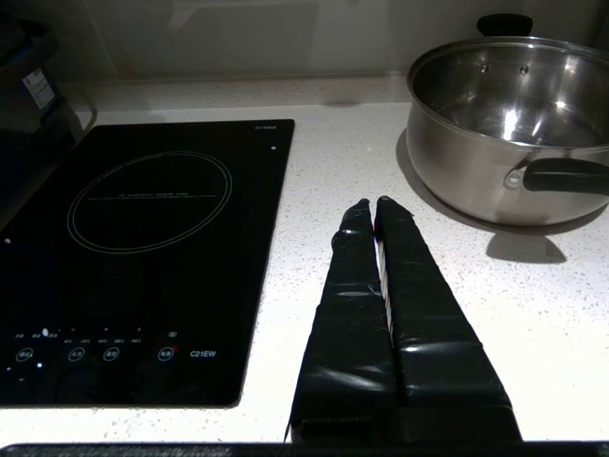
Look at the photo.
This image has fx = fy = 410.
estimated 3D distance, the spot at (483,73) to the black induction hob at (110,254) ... 42.5 cm
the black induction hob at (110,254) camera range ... 40.2 cm
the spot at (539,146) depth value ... 28.3 cm
